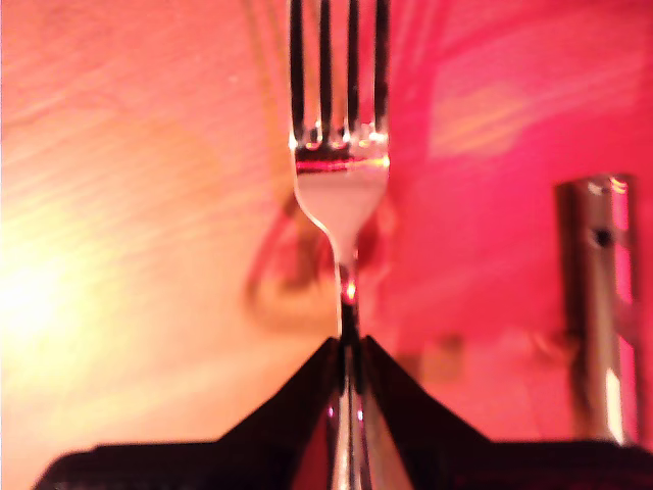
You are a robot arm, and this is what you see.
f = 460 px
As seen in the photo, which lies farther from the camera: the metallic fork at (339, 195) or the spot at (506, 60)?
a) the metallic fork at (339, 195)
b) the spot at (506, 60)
b
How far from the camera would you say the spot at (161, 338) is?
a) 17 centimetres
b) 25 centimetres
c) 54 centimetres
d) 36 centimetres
a
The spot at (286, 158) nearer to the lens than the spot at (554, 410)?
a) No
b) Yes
b
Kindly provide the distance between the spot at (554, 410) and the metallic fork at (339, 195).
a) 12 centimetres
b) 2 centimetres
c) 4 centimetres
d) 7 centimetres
a
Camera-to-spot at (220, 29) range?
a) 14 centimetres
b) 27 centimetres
a
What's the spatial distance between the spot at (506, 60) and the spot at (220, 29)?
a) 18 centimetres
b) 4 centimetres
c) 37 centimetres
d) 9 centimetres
d
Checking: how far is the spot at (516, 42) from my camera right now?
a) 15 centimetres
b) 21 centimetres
a
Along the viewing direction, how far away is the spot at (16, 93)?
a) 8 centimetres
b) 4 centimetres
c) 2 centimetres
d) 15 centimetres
d
